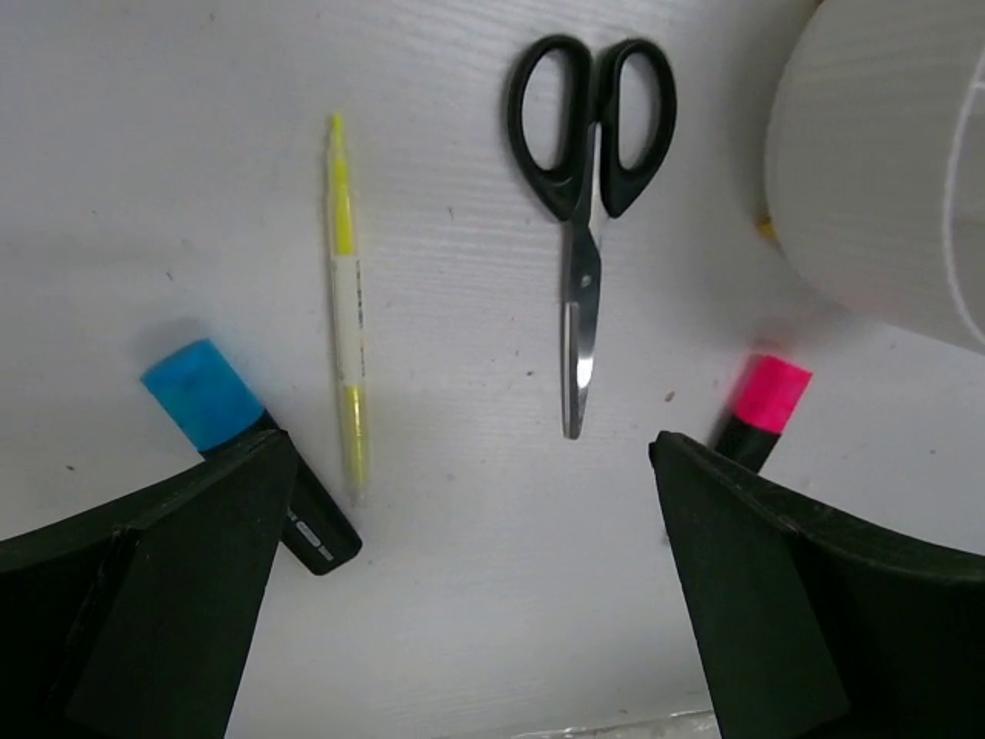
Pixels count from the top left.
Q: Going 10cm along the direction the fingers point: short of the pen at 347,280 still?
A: No.
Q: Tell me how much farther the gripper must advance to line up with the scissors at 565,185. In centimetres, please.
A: 11.1
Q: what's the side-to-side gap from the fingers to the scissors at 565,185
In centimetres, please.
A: 3.1 to the right
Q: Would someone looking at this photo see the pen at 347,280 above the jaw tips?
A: Yes.
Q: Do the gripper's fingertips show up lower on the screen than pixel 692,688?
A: No.
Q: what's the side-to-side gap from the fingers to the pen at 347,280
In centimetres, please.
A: 4.7 to the left
